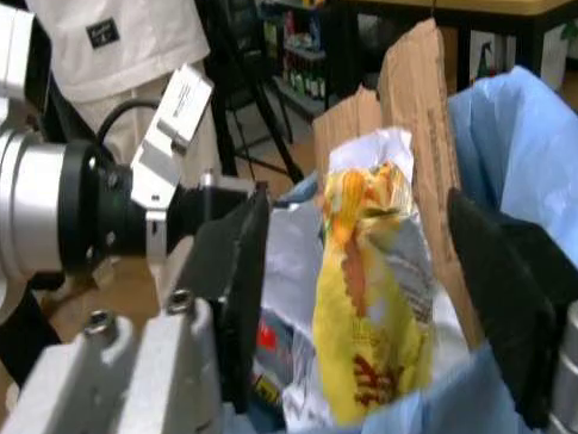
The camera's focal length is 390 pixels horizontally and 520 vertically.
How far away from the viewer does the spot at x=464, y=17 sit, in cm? 111.3 cm.
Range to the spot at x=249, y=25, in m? 3.029 m.
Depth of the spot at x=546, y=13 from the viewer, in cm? 93.2 cm.
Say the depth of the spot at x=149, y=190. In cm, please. 26.1 cm.
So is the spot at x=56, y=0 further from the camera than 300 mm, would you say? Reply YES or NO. YES.
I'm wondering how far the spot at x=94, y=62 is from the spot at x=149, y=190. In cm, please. 56.3 cm.
